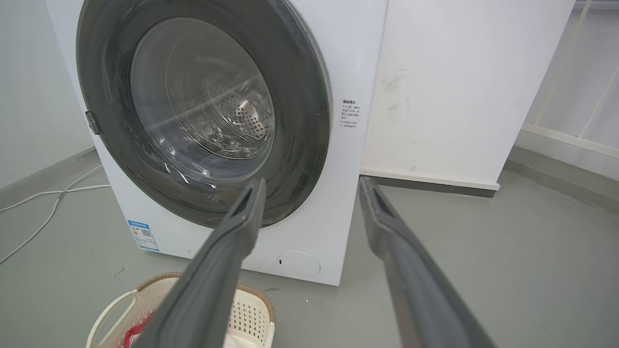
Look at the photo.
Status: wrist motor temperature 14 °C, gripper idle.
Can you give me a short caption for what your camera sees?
A gripper reaches towards a front-loading washing machine with a laundry basket on the floor before it.
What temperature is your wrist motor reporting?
My wrist motor is reporting 14 °C.
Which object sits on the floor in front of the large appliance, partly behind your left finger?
Basket
How much farther from the camera is the surface at (522, 280) than the surface at (142, 29) (millimetres)? Roughly is fine.
The surface at (522, 280) sits 310 mm further back.
Camera-to-washing machine door seen at (111, 111) range (millimetres)? Roughly is fine.
The washing machine door seen at (111, 111) sits about 469 mm away.
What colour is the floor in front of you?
Greyish green
Is the surface at (48, 202) out past 500 mm from the camera? (yes/no)
yes
